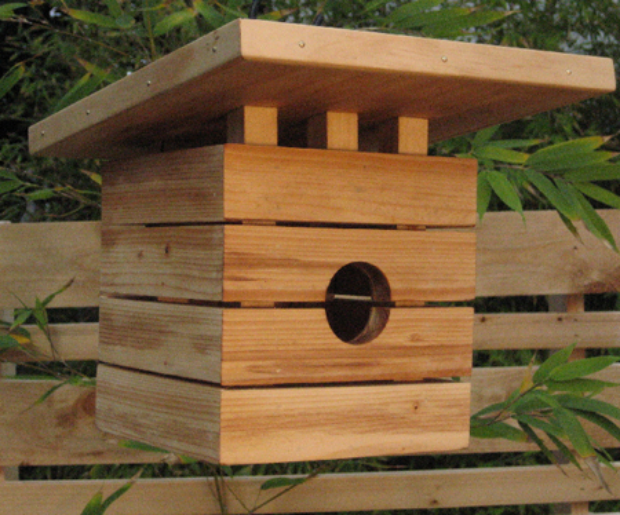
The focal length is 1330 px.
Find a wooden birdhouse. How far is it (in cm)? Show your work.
Pixel: (295, 238)
Opposite edges: (142, 437), (444, 44)
Span in the image = √((444 - 142)² + (437 - 44)²) = 496 px
Real span ≈ 26.1 cm
Distance = focal length × real span / span in the image = 1330 × 26.1 / 496 = 70.0 cm
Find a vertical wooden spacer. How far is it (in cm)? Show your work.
Pixel: (404, 137)
Opposite edges: (379, 137), (427, 137)
Span in the image = 427 - 379 = 48 px
Real span ≈ 2.7 cm
Distance = focal length × real span / span in the image = 1330 × 2.7 / 48 = 74.8 cm
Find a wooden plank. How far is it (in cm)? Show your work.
Pixel: (320, 86)
Opposite edges: (31, 131), (609, 65)
Span in the image = √((609 - 31)² + (131 - 65)²) = 582 px
Real span ≈ 29.0 cm
Distance = focal length × real span / span in the image = 1330 × 29.0 / 582 = 66.3 cm
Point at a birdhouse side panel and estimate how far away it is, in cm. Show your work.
Pixel: (161, 338)
Opposite edges: (99, 325), (221, 350)
Span in the image = √((221 - 99)² + (350 - 325)²) = 125 px
Real span ≈ 6.8 cm
Distance = focal length × real span / span in the image = 1330 × 6.8 / 125 = 72.4 cm
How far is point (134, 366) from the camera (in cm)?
75.3
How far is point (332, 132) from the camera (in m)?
0.707
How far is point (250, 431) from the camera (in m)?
0.674
